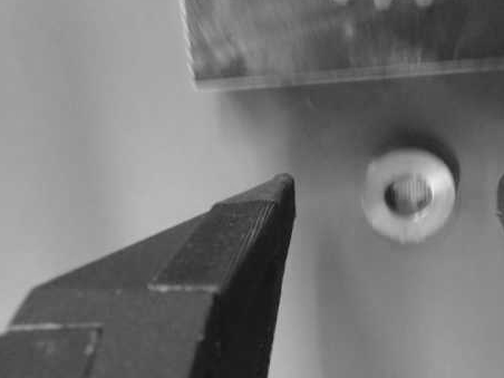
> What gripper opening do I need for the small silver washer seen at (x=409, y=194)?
about 0.023 meters
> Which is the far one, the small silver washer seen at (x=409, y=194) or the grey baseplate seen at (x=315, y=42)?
the small silver washer
